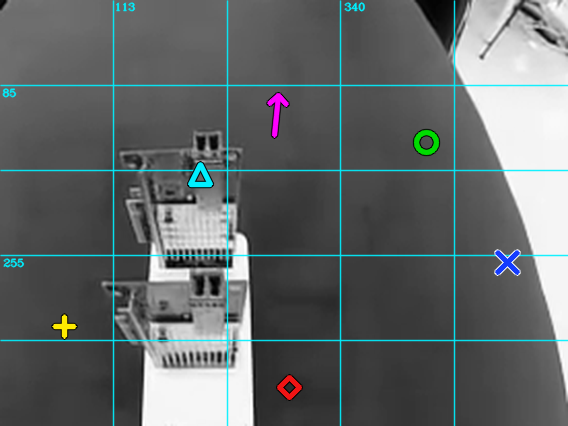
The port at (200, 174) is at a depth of 23.3 cm.
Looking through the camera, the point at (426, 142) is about 45.1 cm away.
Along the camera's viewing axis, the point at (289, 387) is 29.8 cm out.
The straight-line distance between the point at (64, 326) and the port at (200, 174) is 18.0 cm.
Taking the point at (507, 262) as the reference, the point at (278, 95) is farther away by 8.6 cm.
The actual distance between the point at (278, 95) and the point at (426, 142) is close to 16.7 cm.
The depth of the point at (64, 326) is 30.3 cm.
